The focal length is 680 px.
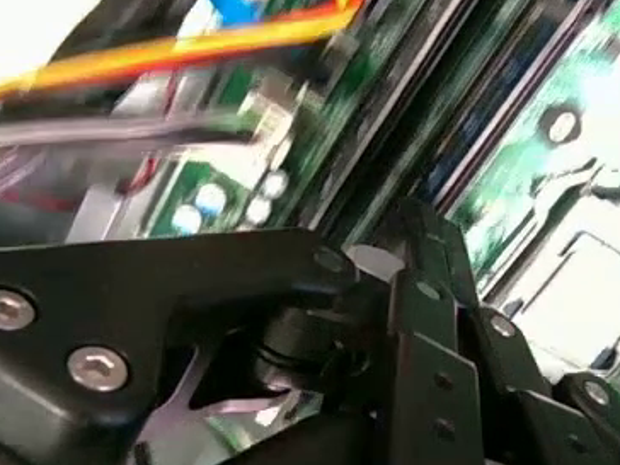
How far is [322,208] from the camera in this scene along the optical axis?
17.5 centimetres

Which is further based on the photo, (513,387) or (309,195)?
(309,195)

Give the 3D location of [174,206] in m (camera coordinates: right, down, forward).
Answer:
(-0.038, -0.007, 0.198)

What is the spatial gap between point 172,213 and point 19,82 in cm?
7.0

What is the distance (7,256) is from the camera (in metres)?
0.09

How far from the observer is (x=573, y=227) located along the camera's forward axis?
0.597 ft

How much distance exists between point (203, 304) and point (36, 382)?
3.0 centimetres

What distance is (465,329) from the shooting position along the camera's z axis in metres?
0.13

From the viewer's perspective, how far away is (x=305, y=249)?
0.402 feet

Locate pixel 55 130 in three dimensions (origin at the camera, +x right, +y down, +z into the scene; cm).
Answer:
(-4.8, -1.9, 13.4)

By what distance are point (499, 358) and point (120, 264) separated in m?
0.07

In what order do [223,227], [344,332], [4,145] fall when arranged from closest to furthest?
[344,332] < [4,145] < [223,227]

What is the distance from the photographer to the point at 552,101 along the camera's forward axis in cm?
17.4

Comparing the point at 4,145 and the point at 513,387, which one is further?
the point at 4,145

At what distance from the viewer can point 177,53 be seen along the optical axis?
130mm

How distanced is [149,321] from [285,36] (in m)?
0.07

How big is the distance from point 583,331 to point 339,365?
10.9cm

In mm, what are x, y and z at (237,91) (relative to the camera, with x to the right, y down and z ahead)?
(-18, -36, 178)

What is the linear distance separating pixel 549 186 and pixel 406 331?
97mm

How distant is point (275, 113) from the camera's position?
0.529 feet

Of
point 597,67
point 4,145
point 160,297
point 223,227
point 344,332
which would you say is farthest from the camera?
point 223,227

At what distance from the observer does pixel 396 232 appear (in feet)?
0.52

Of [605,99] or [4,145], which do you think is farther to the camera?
[605,99]
